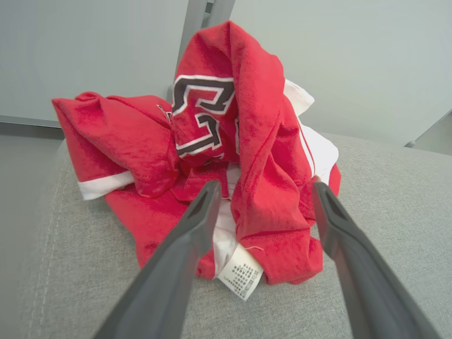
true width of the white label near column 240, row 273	25 millimeters.
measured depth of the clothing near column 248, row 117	120 millimeters.
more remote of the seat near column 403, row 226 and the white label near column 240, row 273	The seat.
